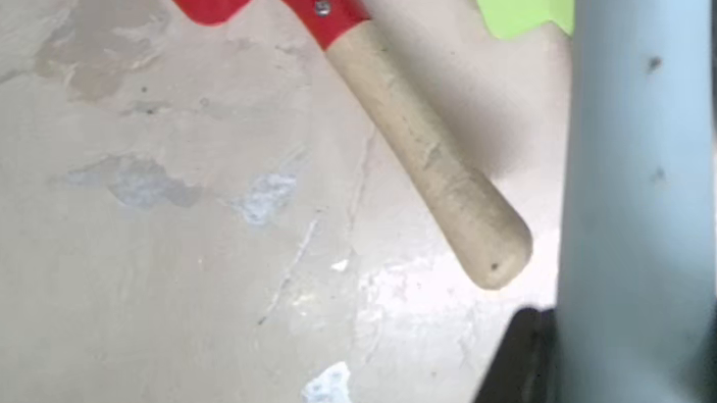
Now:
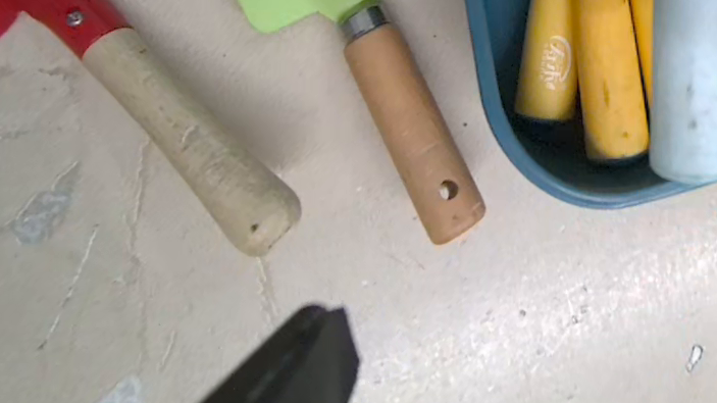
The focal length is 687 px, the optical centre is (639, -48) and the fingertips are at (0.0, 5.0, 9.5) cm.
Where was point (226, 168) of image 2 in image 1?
[467, 195]
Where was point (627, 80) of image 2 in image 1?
out of view
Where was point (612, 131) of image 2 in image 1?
out of view
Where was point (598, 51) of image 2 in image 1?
out of view
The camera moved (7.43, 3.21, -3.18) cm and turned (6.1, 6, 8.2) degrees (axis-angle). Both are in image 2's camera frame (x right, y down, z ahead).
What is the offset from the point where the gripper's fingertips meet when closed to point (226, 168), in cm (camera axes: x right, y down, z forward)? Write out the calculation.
Same point in image 1: (467, 195)
Lens distortion: small
Corrected for the turn = (467, 195) rotated by (-6.1, -6, -8.2) degrees = (423, 320)
Disparity in x = 423 - 226 = 197 px
Pixels from centre = 423 - 639 = -216 px
Depth = (focal length × move right - pixels from centre × move ahead) / disparity = (687 × 7.43 - (-216) × (-3.18)) / 197 = (5104.41 - 686.88) / 197 = 4417.53 / 197 = 22.4 cm
Right of the camera ≈ -13.5 cm
Down from the camera ≈ 6.6 cm
Offset = (right, down, depth) - fingertips = (-13.5, 6.6, 22.4) - (0.0, 5.0, 9.5) = (-13.5, 1.6, 12.9) cm
If I closed now, would that point be between the fingertips? no
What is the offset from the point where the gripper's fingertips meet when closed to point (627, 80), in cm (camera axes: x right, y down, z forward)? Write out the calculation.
Same point in image 1: out of view, so can't triangulate
Depth by eye ≈ 26.1 cm
Right of the camera ≈ -0.4 cm
Down from the camera ≈ 4.6 cm
Offset = (right, down, depth) - fingertips = (-0.4, 4.6, 26.1) - (0.0, 5.0, 9.5) = (-0.4, -0.4, 16.6) cm
If I closed now, would that point be between the fingertips? no
